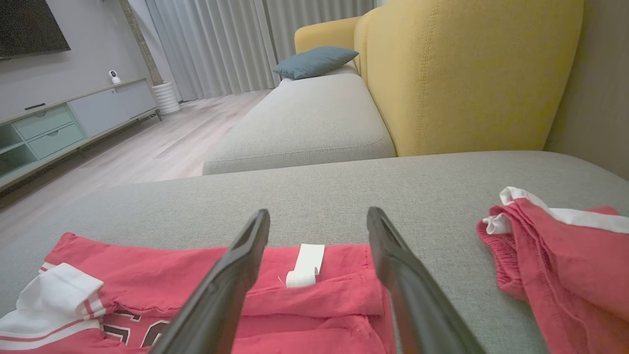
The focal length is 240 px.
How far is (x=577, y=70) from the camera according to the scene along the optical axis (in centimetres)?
42.8

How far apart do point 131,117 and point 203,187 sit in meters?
2.74

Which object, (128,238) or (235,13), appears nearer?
(128,238)

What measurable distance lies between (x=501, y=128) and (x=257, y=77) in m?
3.68

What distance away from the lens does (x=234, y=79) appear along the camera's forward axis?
11.869ft

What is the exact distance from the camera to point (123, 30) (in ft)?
9.07

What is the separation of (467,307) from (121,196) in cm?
62.3

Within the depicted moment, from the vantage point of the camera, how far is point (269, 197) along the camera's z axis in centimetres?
38.1

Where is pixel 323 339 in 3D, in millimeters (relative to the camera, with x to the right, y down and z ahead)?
(7, 113, 191)

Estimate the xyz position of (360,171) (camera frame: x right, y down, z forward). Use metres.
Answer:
(0.080, -0.044, 0.420)

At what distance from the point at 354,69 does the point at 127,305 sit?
1.88 meters

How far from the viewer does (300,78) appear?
1559mm

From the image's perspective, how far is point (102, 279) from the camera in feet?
0.87

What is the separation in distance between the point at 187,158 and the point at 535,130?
1.82 meters

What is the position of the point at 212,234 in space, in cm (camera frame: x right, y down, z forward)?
(-13.8, 5.1, 32.5)

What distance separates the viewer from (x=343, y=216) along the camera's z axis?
0.31 metres

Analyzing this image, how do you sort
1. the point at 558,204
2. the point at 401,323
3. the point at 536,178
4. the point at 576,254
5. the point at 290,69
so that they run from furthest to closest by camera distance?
the point at 290,69 → the point at 536,178 → the point at 558,204 → the point at 576,254 → the point at 401,323

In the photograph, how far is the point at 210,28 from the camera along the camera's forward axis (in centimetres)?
326.8

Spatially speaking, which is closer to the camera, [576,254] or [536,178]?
[576,254]

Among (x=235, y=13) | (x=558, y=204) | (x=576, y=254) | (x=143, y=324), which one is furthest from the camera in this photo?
(x=235, y=13)

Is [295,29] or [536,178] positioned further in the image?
[295,29]

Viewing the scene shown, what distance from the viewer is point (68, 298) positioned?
0.23m

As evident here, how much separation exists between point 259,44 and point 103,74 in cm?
188.5
